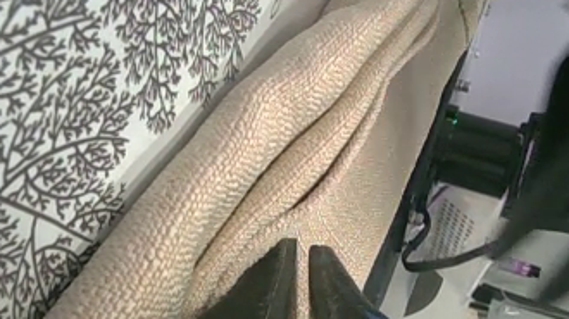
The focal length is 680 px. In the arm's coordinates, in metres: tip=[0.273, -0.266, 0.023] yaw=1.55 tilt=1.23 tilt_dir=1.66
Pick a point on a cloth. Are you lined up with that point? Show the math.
Cloth: pixel (306, 154)
Spot straight below the gripper: (252, 241)
Gap right in the picture ≈ 0.000 m
Gap up in the picture ≈ 0.030 m
Picture right, in the arm's axes = (cos(yaw), sin(yaw)) = (cos(1.55), sin(1.55)) = (0.021, 1.000)
Picture up, in the arm's axes = (-sin(yaw), cos(yaw)) = (-1.000, 0.021)
Move = gap right × picture right + gap up × picture up = 0.000 × (0.021, 1.000) + 0.030 × (-1.000, 0.021) = (-0.030, 0.001) m
Goal = tip + move = (0.273, -0.266) + (-0.030, 0.001) = (0.243, -0.265) m
Distance to move = √((-0.030)² + 0.001²) = 0.030 m
Lined up (within 0.02 m)? 0.030 ≥ 0.02, so no
